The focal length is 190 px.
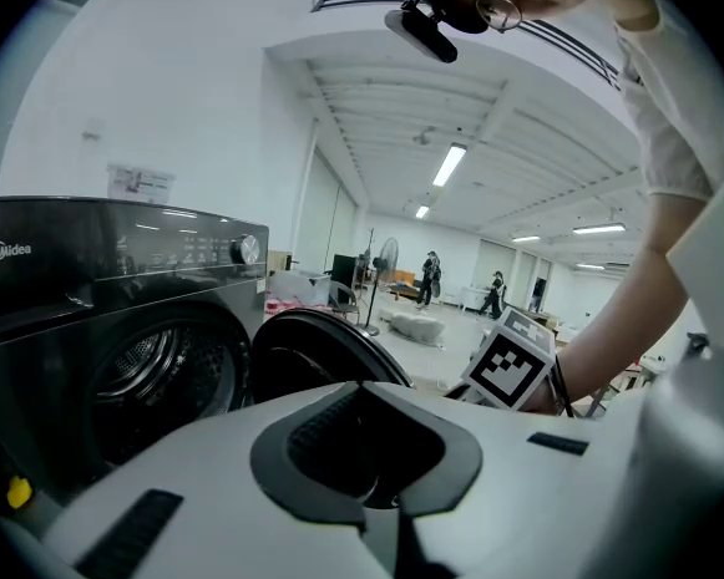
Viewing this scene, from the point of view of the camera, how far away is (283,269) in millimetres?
2000

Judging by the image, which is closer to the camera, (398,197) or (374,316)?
(374,316)

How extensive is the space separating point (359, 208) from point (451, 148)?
11.943ft

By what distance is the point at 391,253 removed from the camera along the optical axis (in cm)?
263.4

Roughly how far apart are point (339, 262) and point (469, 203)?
330.0 cm

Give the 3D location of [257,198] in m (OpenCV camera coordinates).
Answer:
(-0.893, -0.785, 1.386)

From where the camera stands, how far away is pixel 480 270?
5.106 metres

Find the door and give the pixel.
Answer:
(320, 359)

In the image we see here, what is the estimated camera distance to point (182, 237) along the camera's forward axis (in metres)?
0.211

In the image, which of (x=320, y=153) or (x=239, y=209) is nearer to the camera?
(x=239, y=209)

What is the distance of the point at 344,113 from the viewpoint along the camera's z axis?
73.29 inches

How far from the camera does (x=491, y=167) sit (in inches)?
88.59

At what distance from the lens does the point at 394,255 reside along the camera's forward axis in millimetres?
2691

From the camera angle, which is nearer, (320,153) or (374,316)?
(320,153)

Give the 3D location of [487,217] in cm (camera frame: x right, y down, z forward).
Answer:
(332.2, -189.5, 427.1)

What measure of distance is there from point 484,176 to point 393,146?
5.233 feet

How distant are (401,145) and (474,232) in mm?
3811

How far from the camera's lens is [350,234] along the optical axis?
5.217 m
